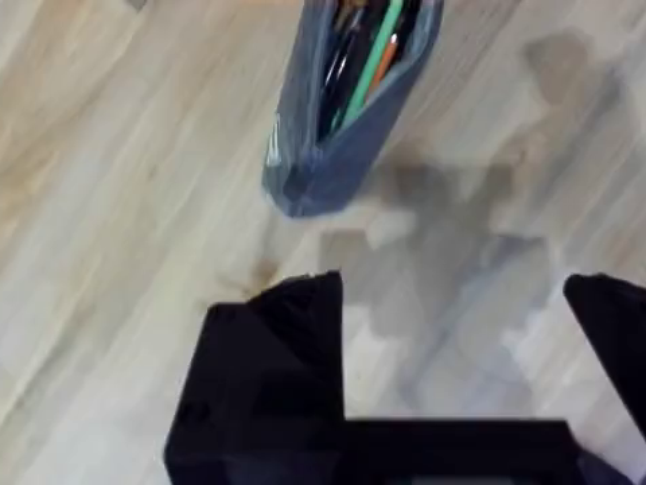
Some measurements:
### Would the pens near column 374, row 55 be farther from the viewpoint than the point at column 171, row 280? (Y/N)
N

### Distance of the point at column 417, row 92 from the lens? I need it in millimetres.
418 millimetres

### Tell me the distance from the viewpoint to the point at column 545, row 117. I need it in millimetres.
405 millimetres

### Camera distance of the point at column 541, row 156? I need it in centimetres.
40.6 centimetres

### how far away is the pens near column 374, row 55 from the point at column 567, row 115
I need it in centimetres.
17.0 centimetres

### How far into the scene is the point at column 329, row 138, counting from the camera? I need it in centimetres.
34.0 centimetres

